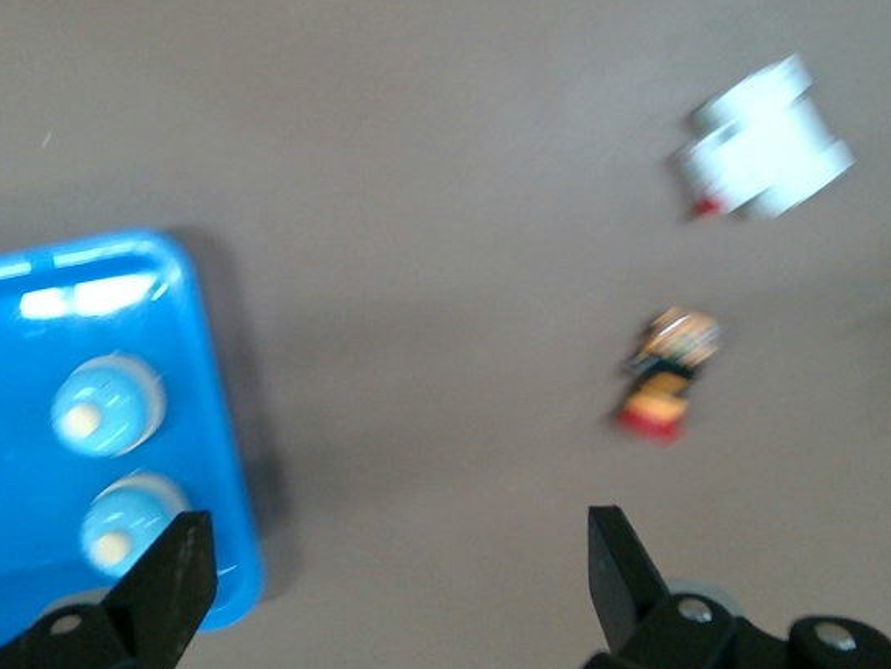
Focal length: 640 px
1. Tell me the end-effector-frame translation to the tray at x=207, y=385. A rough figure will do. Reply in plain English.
Go 134 mm to the left, 28 mm down and 232 mm forward.
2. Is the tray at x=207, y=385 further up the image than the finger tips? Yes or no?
Yes.
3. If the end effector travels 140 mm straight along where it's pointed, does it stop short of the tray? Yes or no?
Yes.
